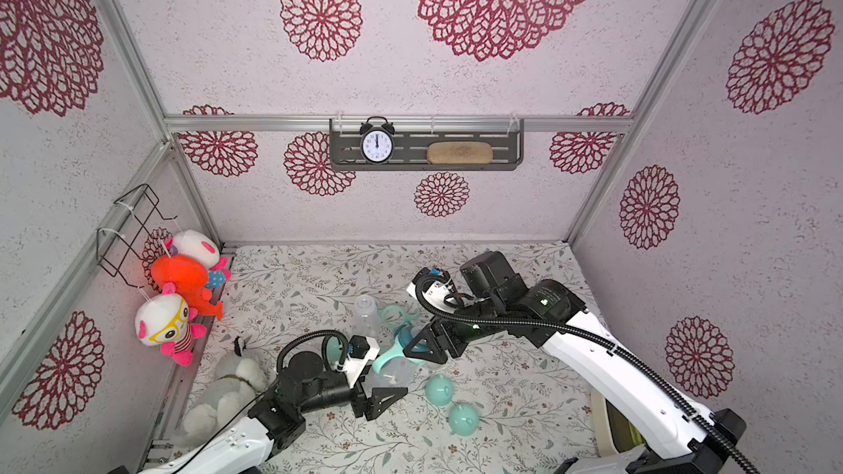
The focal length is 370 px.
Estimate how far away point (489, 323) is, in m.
0.571
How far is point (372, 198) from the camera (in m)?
1.150
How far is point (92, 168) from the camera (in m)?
0.737
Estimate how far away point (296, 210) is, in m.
1.179
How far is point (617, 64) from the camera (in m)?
0.856
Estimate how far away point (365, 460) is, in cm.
82.1
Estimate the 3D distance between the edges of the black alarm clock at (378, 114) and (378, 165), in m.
0.126
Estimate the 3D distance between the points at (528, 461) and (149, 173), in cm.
108.6
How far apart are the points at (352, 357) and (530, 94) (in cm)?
76.4
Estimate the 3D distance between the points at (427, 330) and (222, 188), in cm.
83.1
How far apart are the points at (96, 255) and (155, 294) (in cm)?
16.9
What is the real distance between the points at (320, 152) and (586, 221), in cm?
85.2
